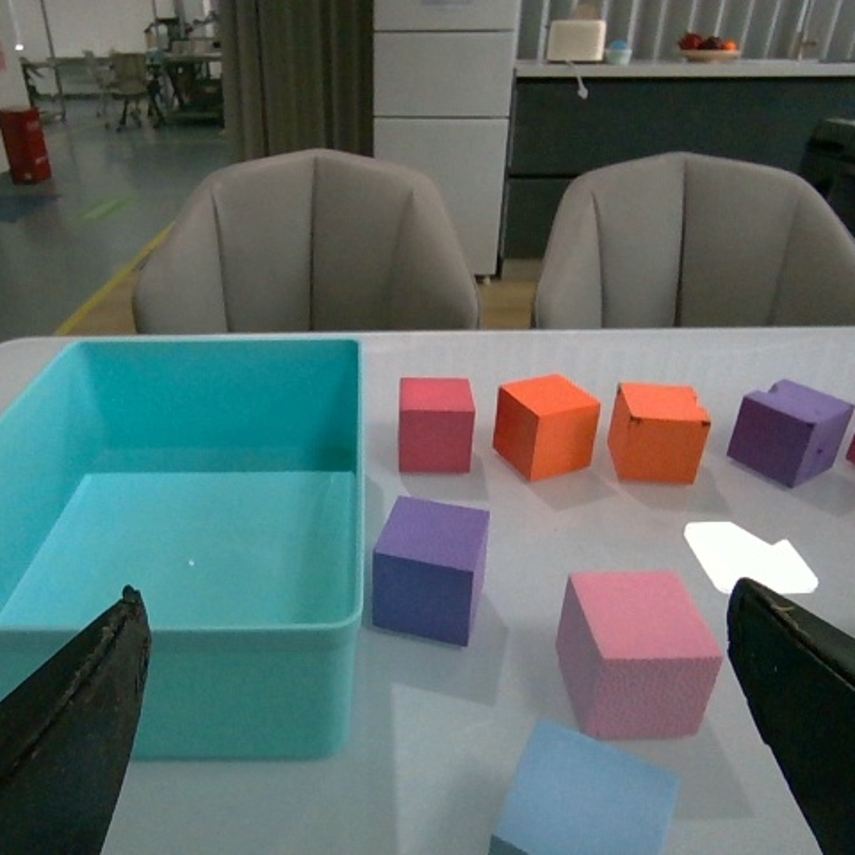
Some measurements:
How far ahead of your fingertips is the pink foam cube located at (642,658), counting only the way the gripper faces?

16.0 cm.

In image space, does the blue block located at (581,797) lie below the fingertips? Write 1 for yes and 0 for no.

1.

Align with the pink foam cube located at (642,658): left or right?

Right.

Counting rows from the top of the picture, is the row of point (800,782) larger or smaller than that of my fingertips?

Larger.

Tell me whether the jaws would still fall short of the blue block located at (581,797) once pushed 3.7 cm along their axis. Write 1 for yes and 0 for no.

1

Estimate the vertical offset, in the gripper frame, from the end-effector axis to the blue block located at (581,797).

19.1 cm down.

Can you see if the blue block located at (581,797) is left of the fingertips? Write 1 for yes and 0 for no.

0

